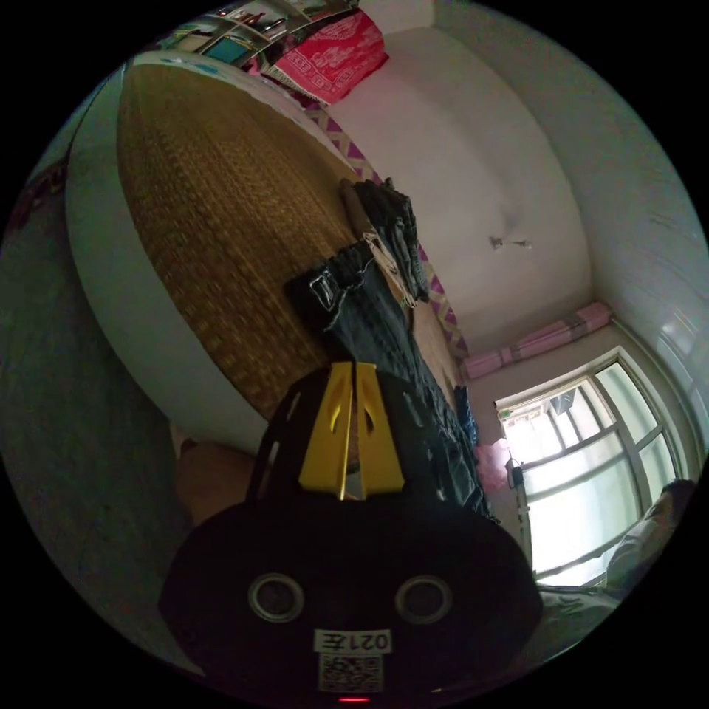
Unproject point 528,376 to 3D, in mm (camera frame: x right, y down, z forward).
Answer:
(2061, 206, 2074)

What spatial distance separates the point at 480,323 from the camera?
8.264ft

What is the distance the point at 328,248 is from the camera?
351 mm

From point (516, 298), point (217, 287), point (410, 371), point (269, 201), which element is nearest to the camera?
point (217, 287)

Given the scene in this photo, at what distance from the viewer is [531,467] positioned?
153.8cm

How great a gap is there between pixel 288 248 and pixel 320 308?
4.58 inches

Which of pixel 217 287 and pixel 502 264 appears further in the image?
pixel 502 264

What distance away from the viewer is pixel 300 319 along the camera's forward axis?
206mm

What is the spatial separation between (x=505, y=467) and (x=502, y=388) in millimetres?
1120

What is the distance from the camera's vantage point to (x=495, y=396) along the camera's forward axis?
2208 millimetres

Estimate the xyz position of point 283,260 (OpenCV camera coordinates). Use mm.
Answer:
(-90, -117, 222)

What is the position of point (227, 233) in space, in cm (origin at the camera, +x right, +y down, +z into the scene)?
(-12.9, -12.2, 15.9)

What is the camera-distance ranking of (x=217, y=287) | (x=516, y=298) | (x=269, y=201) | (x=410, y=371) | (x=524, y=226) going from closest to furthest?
1. (x=217, y=287)
2. (x=269, y=201)
3. (x=410, y=371)
4. (x=524, y=226)
5. (x=516, y=298)

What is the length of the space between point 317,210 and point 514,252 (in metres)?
2.57

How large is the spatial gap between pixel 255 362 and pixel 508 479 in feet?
7.43

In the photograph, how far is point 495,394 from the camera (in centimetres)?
222.5

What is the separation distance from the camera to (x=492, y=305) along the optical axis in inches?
91.54

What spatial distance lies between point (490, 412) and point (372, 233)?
2.38 m

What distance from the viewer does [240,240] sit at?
17.0 cm

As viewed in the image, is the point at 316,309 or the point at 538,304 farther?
the point at 538,304

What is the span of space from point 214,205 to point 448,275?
2592mm

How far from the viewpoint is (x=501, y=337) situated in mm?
2525
